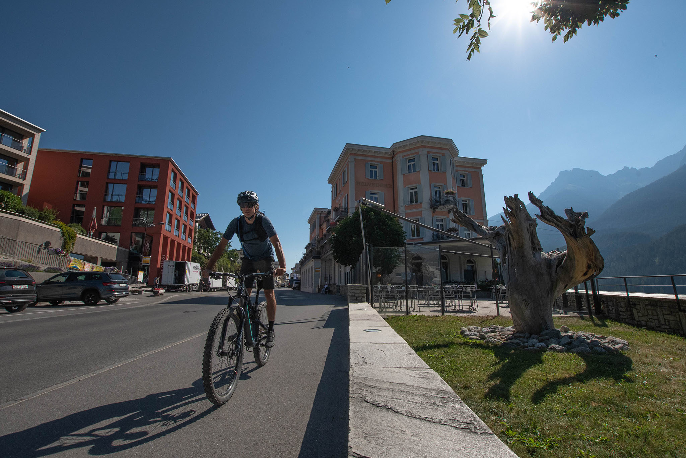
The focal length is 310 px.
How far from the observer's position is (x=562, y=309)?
1137 cm

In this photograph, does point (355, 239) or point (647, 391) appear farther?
point (355, 239)

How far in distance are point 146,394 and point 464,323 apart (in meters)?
6.71

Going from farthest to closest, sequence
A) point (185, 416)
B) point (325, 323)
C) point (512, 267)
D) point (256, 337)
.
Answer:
point (325, 323), point (512, 267), point (256, 337), point (185, 416)

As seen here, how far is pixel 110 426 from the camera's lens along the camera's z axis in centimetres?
228

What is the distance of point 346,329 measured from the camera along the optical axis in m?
7.63

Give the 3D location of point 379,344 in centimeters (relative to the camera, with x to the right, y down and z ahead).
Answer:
(45, 140, 382)

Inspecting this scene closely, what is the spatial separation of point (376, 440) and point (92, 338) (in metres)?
6.64

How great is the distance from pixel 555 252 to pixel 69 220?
4832 centimetres

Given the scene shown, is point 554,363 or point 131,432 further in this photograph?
point 554,363

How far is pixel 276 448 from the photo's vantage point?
201 cm

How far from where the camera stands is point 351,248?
931 inches

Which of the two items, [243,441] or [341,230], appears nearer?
[243,441]

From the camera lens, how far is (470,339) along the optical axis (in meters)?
5.51

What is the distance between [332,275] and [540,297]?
32680mm

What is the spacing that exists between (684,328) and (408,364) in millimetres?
7424

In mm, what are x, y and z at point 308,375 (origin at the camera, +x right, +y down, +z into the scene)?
(-413, 1747, 3732)

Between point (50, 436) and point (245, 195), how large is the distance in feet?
8.63

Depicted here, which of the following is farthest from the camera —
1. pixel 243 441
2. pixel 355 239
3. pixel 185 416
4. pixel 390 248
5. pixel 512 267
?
pixel 355 239

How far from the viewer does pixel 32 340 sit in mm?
5559

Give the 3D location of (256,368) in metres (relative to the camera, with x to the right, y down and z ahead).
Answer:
(-1.09, 1.76, 3.96)

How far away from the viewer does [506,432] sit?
2.03 meters

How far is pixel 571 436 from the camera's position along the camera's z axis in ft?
6.54
